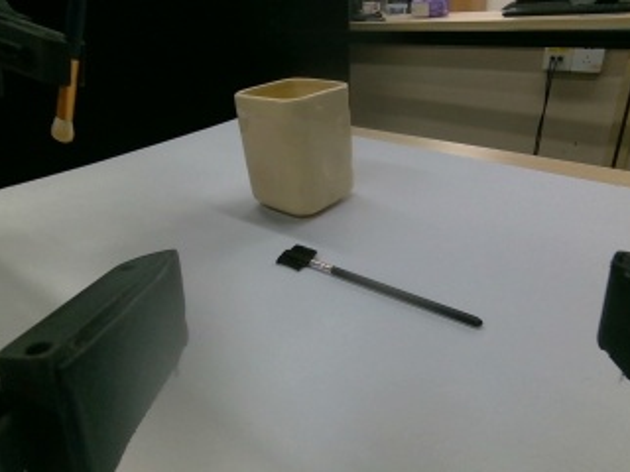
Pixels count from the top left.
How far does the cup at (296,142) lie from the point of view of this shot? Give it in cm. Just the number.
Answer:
35.9
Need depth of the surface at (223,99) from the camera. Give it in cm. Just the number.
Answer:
110.3
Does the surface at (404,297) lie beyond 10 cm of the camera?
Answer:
Yep
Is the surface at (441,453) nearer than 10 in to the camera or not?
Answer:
Yep
